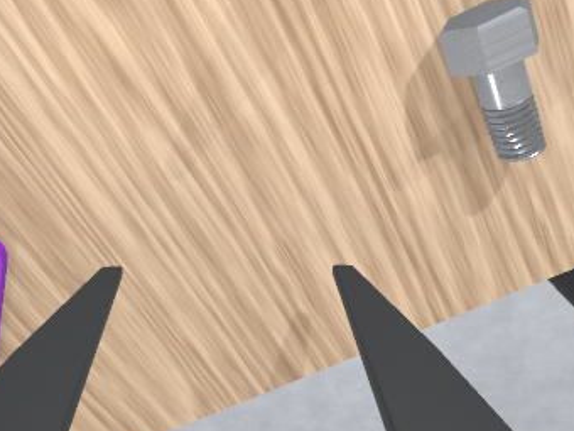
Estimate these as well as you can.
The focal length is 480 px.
What is the distance between the camera and the spot at 189,213 in inches? A rough figure will do. Number only.
7
Of the bolt seen at 500,70 and the spot at 225,240, which lies nearer to the camera?
bolt seen at 500,70
Estimate the camera's range to the spot at 475,289. (in inches) A rough figure will do. Number only.
9
What's the depth of the spot at 205,245 in this frame in inches? A rough figure will do. Number only.
8
delta depth the spot at 466,272 vs the spot at 286,4 in inches? A rough figure will do. Number only.
2
From the bolt seen at 500,70, how far is the spot at 205,245 in inches? A rough figure will do. Number only.
5
What is the distance between the camera and the spot at 571,97 in inches? A rough figure will do. Number only.
7
Please compute the straight-line distance between the spot at 286,4 and the spot at 189,213. (in inches) A rough figure will do. Number only.
3
